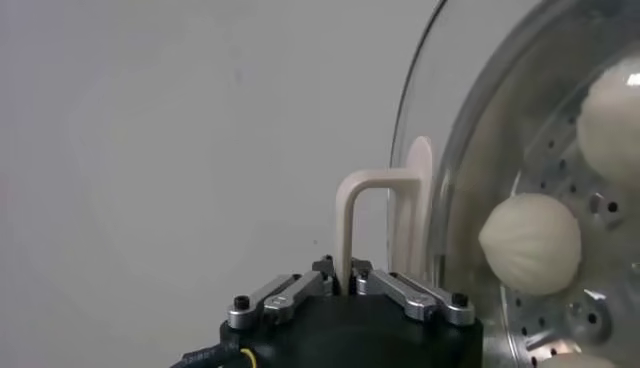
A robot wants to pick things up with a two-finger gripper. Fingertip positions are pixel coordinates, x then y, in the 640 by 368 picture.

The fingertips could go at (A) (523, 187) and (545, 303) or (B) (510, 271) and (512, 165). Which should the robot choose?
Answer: A

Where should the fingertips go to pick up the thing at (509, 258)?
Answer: [[525, 301], [531, 186]]

